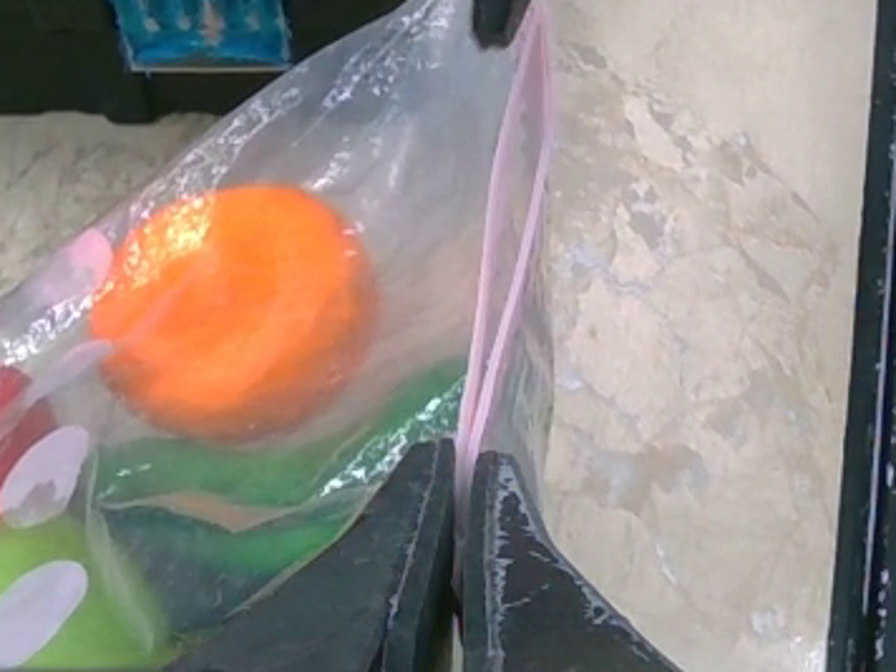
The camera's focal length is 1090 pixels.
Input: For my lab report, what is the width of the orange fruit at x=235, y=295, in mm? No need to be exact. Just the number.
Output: 72
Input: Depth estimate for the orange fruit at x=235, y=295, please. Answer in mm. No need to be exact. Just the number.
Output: 298
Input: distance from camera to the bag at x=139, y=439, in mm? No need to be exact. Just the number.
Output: 291
